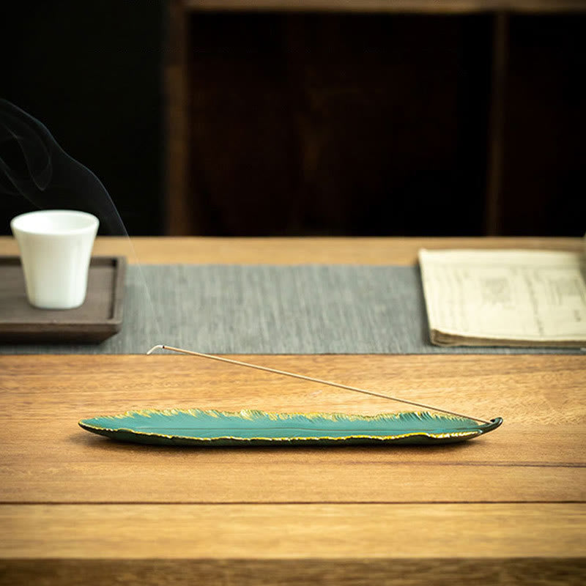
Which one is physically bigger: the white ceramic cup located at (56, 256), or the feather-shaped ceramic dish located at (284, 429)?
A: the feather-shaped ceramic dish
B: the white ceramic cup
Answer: A: the feather-shaped ceramic dish
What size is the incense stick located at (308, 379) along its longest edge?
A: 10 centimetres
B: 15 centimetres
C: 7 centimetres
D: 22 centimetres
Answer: D: 22 centimetres
